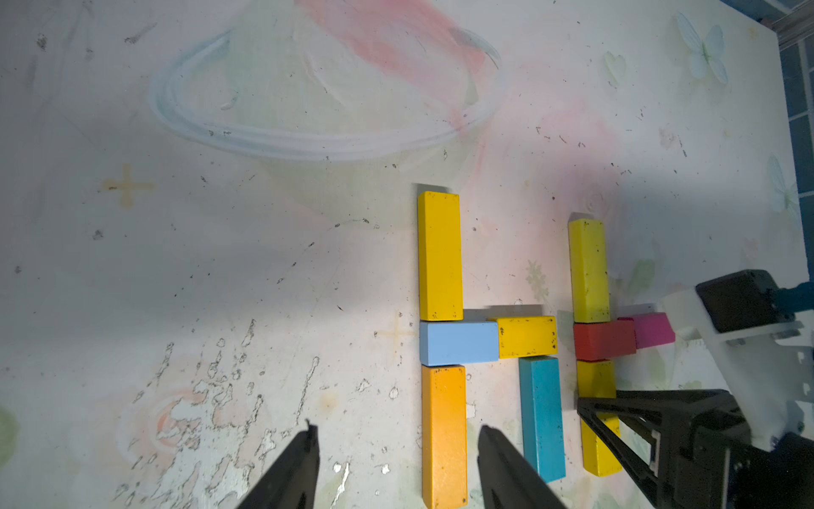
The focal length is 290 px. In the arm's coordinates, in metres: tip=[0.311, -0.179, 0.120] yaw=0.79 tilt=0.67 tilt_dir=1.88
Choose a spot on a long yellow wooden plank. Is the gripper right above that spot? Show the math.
Long yellow wooden plank: at (439, 255)
Going straight down, the gripper lands at: (345, 366)
Error right in the image ≈ 0.065 m
Error up in the image ≈ 0.073 m
Image right, in the arm's axes = (cos(yaw), sin(yaw)) = (cos(0.79), sin(0.79)) = (0.704, 0.710)
Image up, in the arm's axes = (-sin(yaw), cos(yaw)) = (-0.710, 0.704)
Move = error right × image right + error up × image up = 0.065 × (0.704, 0.710) + 0.073 × (-0.710, 0.704) = (-0.006, 0.098) m
New position = tip + move = (0.311, -0.179) + (-0.006, 0.098) = (0.305, -0.081) m
Distance to move = √((-0.006)² + 0.098²) = 0.098 m
Lined up (within 0.02 m)? 0.098 ≥ 0.02, so no
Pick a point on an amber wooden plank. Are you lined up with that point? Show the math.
Amber wooden plank: at (444, 436)
Going straight down, the gripper lands at: (345, 366)
Error right in the image ≈ 0.068 m
Error up in the image ≈ -0.046 m
Image right, in the arm's axes = (cos(yaw), sin(yaw)) = (cos(0.79), sin(0.79)) = (0.704, 0.710)
Image up, in the arm's axes = (-sin(yaw), cos(yaw)) = (-0.710, 0.704)
Move = error right × image right + error up × image up = 0.068 × (0.704, 0.710) + (-0.046) × (-0.710, 0.704) = (0.081, 0.016) m
New position = tip + move = (0.311, -0.179) + (0.081, 0.016) = (0.392, -0.163) m
Distance to move = √(0.081² + 0.016²) = 0.083 m
Lined up (within 0.02 m)? 0.083 ≥ 0.02, so no
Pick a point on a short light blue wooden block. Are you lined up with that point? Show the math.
Short light blue wooden block: at (458, 342)
Going straight down, the gripper lands at: (345, 366)
Error right in the image ≈ 0.079 m
Error up in the image ≈ 0.013 m
Image right, in the arm's axes = (cos(yaw), sin(yaw)) = (cos(0.79), sin(0.79)) = (0.704, 0.710)
Image up, in the arm's axes = (-sin(yaw), cos(yaw)) = (-0.710, 0.704)
Move = error right × image right + error up × image up = 0.079 × (0.704, 0.710) + 0.013 × (-0.710, 0.704) = (0.046, 0.065) m
New position = tip + move = (0.311, -0.179) + (0.046, 0.065) = (0.357, -0.114) m
Distance to move = √(0.046² + 0.065²) = 0.080 m
Lined up (within 0.02 m)? 0.080 ≥ 0.02, so no
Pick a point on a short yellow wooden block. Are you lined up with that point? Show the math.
Short yellow wooden block: at (526, 336)
Going straight down, the gripper lands at: (345, 366)
Error right in the image ≈ 0.141 m
Error up in the image ≈ 0.016 m
Image right, in the arm's axes = (cos(yaw), sin(yaw)) = (cos(0.79), sin(0.79)) = (0.704, 0.710)
Image up, in the arm's axes = (-sin(yaw), cos(yaw)) = (-0.710, 0.704)
Move = error right × image right + error up × image up = 0.141 × (0.704, 0.710) + 0.016 × (-0.710, 0.704) = (0.088, 0.111) m
New position = tip + move = (0.311, -0.179) + (0.088, 0.111) = (0.399, -0.068) m
Distance to move = √(0.088² + 0.111²) = 0.142 m
Lined up (within 0.02 m)? 0.142 ≥ 0.02, so no
